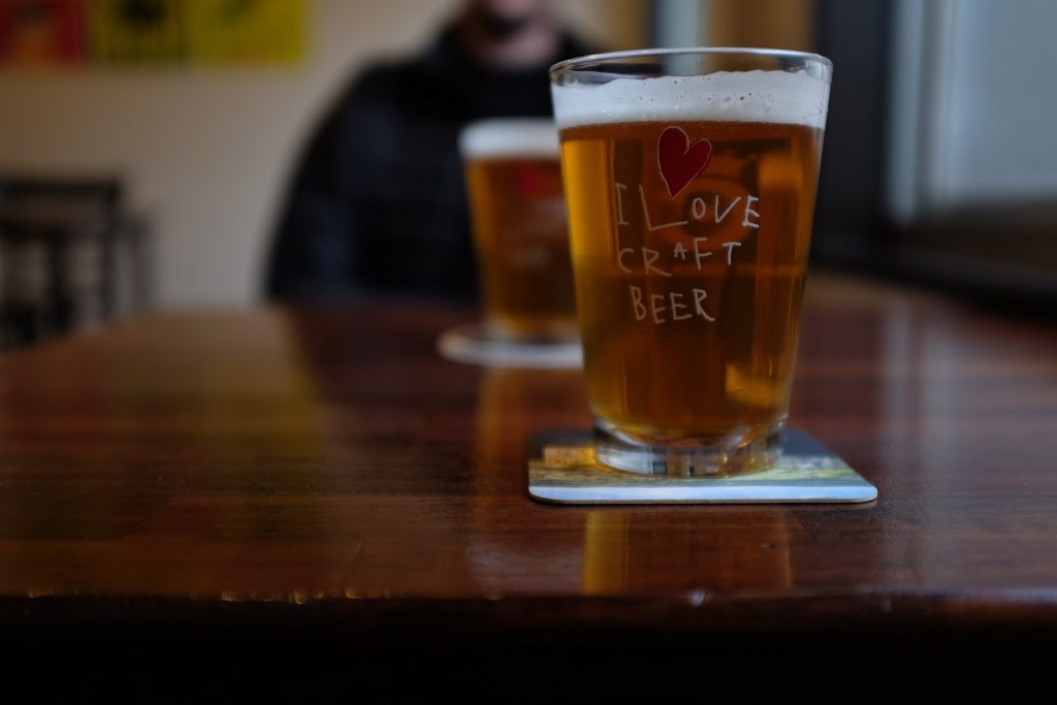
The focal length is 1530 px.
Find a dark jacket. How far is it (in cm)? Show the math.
Location: (395, 181)
Opposite edges: (300, 301), (567, 38)
Apparent size = √((567 - 300)² + (301 - 38)²) = 375 px
Physical size ≈ 40.5 cm
Distance from the camera = focal length × physical size / apparent size = 1530 × 40.5 / 375 = 165.2 cm
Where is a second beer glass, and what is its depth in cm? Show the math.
Location: (519, 228)
Opposite edges: (504, 119), (536, 343)
Apparent size = √((536 - 504)² + (343 - 119)²) = 226 px
Physical size ≈ 11.5 cm
Distance from the camera = focal length × physical size / apparent size = 1530 × 11.5 / 226 = 77.9 cm
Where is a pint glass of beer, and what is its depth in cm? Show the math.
Location: (691, 246)
Opposite edges: (687, 474), (694, 52)
Apparent size = √((694 - 687)² + (474 - 52)²) = 422 px
Physical size ≈ 13.9 cm
Distance from the camera = focal length × physical size / apparent size = 1530 × 13.9 / 422 = 50.4 cm
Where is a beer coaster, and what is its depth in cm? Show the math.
Location: (605, 484)
Opposite edges: (529, 475), (874, 487)
Apparent size = √((874 - 529)² + (487 - 475)²) = 345 px
Physical size ≈ 11.4 cm
Distance from the camera = focal length × physical size / apparent size = 1530 × 11.4 / 345 = 50.6 cm
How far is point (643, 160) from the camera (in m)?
0.499
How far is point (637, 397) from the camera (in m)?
0.514
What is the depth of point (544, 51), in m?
1.837
